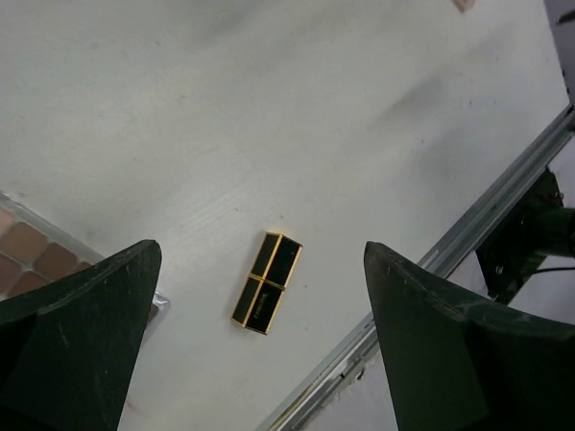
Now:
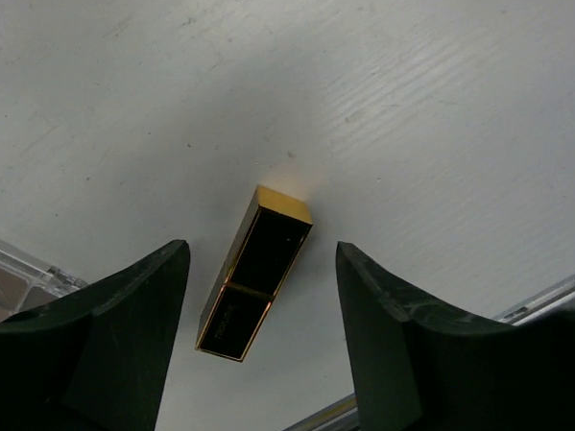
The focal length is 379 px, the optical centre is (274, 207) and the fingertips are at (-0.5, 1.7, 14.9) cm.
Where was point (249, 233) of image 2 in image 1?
[275, 250]
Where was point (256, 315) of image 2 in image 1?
[275, 300]
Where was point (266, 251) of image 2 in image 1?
[282, 259]
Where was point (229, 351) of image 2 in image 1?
[261, 327]
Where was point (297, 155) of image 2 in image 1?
[285, 216]
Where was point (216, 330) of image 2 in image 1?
[255, 312]
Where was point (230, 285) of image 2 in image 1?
[265, 281]
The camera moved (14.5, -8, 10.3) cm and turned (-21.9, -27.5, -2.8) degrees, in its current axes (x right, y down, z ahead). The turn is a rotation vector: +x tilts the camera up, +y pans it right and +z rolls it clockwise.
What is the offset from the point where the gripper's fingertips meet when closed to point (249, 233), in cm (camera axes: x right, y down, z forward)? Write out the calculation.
In image 1: (275, 250)
Lens distortion: small
Corrected for the turn = (275, 250) rotated by (21.9, 27.5, 2.8) degrees = (480, 100)
Parallax in x = 480 - 249 = 231 px
Pixels from centre = 480 - 274 = 206 px
Depth = (focal length * move right - pixels from centre * move ahead) / parallax = (379 * 14.5 - 206 * 10.3) / 231 = (5495.5 - 2121.8) / 231 = 3373.7 / 231 = 14.6 cm
Right of the camera = (x - centre x) * depth / focal length = (249 - 274) * 14.6 / 379 = -1.0 cm
Down from the camera = (y - centre y) * depth / focal length = (233 - 207) * 14.6 / 379 = 1.0 cm
Offset = (right, down, depth) - fingertips = (-1.0, 1.0, 14.6) - (-0.5, 1.7, 14.9) = (-0.5, -0.7, -0.3) cm
Between the fingers? yes
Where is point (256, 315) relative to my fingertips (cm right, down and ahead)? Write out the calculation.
In image 1: (275, 300)
Lens distortion: small
Corrected for the turn = (275, 300) rotated by (21.9, 27.5, 2.8) degrees = (471, 157)
Parallax in x = 471 - 256 = 215 px
Pixels from centre = 471 - 274 = 197 px
Depth = (focal length * move right - pixels from centre * move ahead) / parallax = (379 * 14.5 - 197 * 10.3) / 215 = (5495.5 - 2029.1) / 215 = 3466.4 / 215 = 16.1 cm
Right of the camera = (x - centre x) * depth / focal length = (256 - 274) * 16.1 / 379 = -0.8 cm
Down from the camera = (y - centre y) * depth / focal length = (315 - 207) * 16.1 / 379 = 4.6 cm
Offset = (right, down, depth) - fingertips = (-0.8, 4.6, 16.1) - (-0.5, 1.7, 14.9) = (-0.3, 2.9, 1.2) cm
Between the fingers? no
